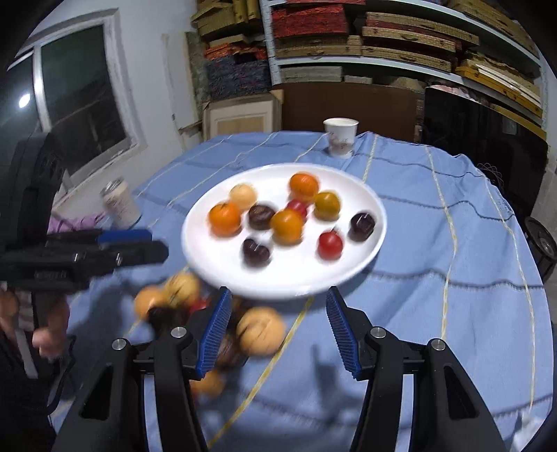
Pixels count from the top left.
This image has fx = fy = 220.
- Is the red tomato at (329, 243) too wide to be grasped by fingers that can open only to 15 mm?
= yep
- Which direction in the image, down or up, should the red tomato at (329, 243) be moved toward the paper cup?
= up
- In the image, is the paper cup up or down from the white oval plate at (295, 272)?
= up
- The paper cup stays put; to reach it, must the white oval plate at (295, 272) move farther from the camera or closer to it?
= farther
